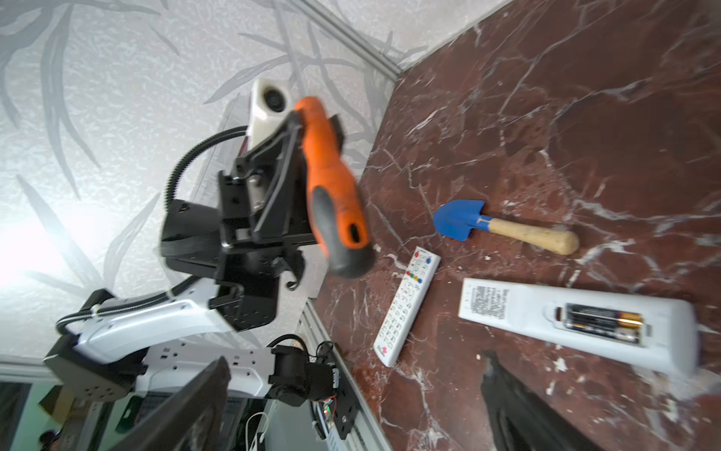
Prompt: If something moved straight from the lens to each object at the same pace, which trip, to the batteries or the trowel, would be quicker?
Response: The batteries

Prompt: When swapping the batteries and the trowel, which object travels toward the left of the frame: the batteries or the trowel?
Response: The batteries

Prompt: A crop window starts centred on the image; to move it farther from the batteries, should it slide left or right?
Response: Left

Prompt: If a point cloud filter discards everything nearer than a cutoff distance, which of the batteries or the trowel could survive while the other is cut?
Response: The trowel

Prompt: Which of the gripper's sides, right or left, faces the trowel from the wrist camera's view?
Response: Right

